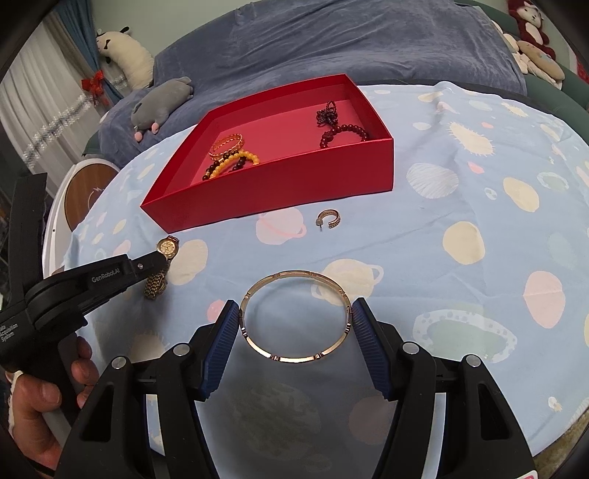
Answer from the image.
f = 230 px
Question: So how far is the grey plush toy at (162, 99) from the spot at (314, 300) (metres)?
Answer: roughly 1.311 m

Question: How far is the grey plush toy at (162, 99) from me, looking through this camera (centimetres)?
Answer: roughly 86.5 cm

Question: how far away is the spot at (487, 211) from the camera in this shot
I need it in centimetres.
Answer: roughly 13.3 cm

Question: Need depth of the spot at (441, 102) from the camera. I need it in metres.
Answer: roughly 0.233 m

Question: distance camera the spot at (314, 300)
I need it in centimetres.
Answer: roughly 14.1 cm

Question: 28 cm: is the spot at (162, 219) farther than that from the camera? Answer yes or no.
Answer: no

